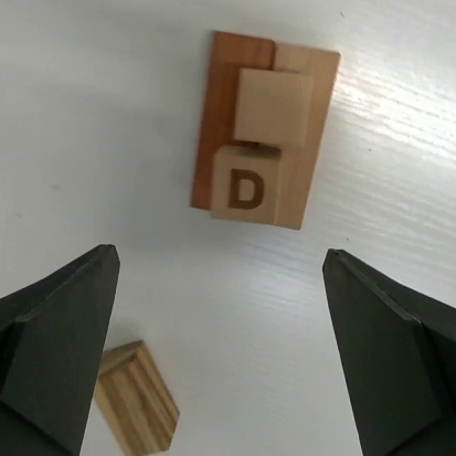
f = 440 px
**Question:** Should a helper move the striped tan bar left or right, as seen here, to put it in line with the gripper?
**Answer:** right

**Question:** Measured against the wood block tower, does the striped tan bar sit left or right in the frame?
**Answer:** left

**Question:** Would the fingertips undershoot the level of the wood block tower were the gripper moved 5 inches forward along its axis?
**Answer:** no

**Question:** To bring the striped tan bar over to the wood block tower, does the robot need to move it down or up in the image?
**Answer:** up

